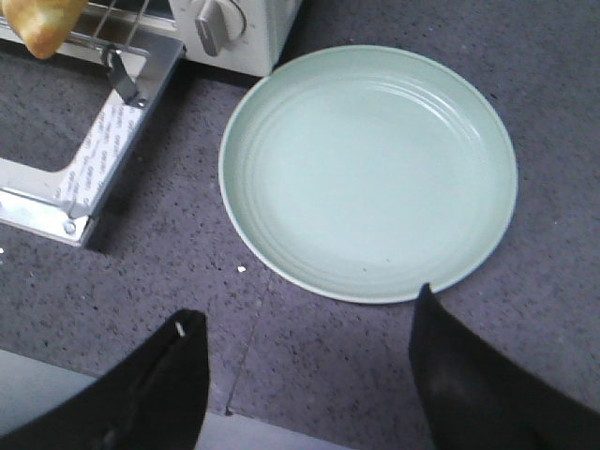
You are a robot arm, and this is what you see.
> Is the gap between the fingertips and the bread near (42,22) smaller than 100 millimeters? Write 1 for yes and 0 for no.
0
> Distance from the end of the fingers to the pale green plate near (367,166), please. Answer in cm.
23.6 centimeters.
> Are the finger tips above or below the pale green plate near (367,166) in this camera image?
Below.
